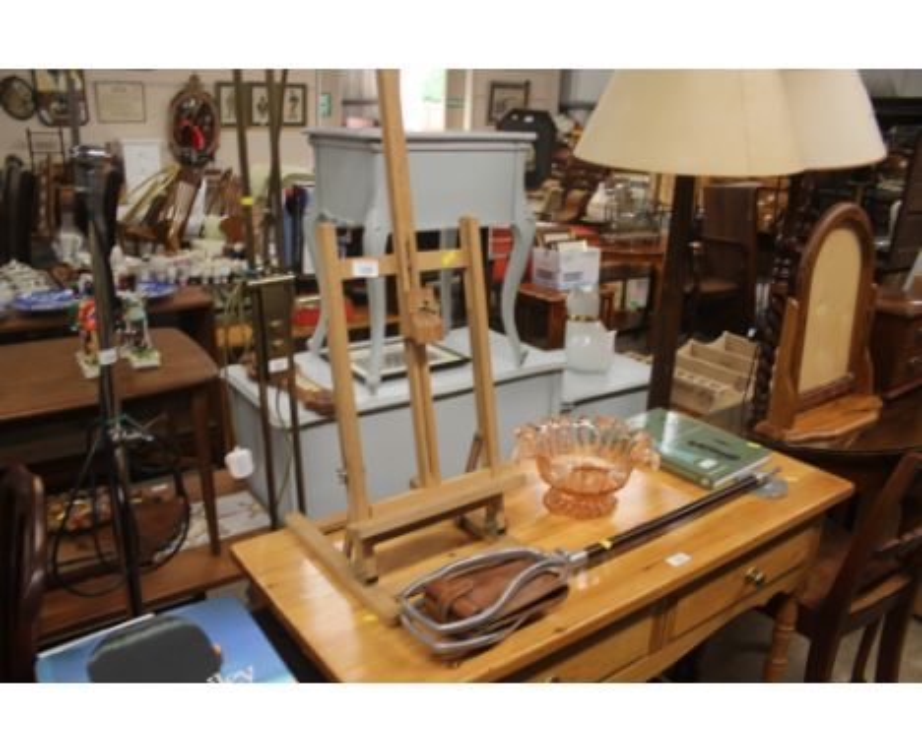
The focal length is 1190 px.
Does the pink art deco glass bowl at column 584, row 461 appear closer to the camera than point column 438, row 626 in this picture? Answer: nope
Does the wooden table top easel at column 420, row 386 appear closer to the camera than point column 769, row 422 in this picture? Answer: yep
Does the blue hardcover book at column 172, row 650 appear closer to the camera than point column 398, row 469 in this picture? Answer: yep
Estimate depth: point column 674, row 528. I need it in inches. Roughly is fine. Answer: 69in
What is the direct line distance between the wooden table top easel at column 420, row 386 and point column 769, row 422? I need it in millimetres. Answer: 811mm
